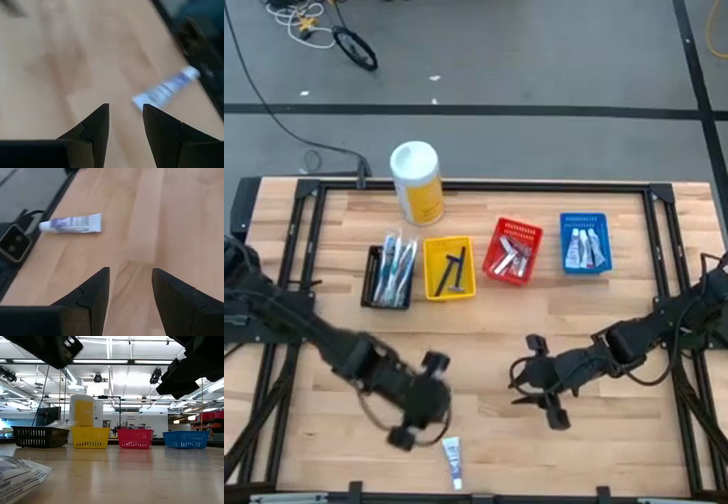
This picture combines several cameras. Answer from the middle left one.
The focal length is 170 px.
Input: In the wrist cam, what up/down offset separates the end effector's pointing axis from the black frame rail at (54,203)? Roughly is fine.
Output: up: 2 centimeters
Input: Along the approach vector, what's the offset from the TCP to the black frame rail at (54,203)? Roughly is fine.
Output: around 24 centimeters
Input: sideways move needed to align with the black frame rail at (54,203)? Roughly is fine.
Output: left: 14 centimeters
